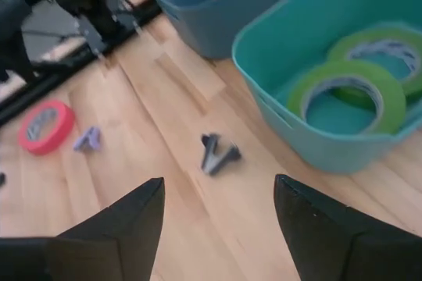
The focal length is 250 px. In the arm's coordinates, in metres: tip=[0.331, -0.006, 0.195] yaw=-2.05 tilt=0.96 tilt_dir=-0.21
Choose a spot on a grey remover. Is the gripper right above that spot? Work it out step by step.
Grey remover: at (213, 159)
Spot straight below the gripper: (275, 253)
Gap right in the image: about -0.062 m
Gap up in the image: about 0.119 m
Image right, in the arm's axes = (cos(yaw), sin(yaw)) = (cos(-2.05), sin(-2.05)) = (-0.461, -0.887)
Image up, in the arm's axes = (-sin(yaw), cos(yaw)) = (0.887, -0.461)
Move = gap right * image right + gap up * image up = -0.062 * (-0.461, -0.887) + 0.119 * (0.887, -0.461) = (0.134, 0.000) m
New position = tip + move = (0.331, -0.006) + (0.134, 0.000) = (0.465, -0.006) m
Length of the move = sqrt(0.134^2 + 0.000^2) = 0.134 m
Lined up (within 0.02 m)? 0.134 >= 0.02, so no
